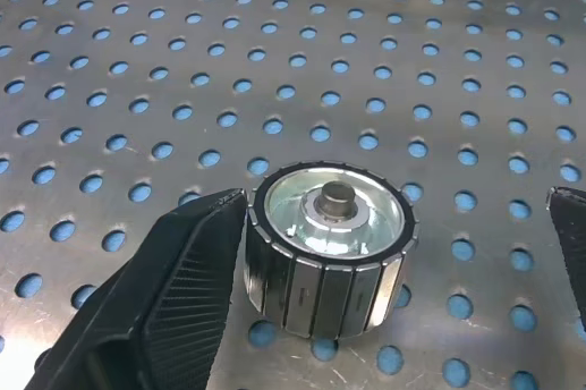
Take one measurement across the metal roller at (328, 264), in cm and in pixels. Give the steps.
True size ≈ 4.2 cm
Endpoints: (320, 337), (340, 164)
Apparent size = √((340 − 320)² + (337 − 164)²) = 174 px
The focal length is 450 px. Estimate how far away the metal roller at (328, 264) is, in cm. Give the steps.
Depth = focal length × true size ÷ apparent size = 450 × 4.2 ÷ 174 = 10.9 cm
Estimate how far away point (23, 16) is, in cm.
19.5
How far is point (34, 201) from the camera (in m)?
0.137
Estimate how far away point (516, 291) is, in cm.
12.5
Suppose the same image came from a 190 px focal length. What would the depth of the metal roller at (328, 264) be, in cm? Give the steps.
Depth = focal length × true size ÷ apparent size = 190 × 4.2 ÷ 174 = 4.6 cm
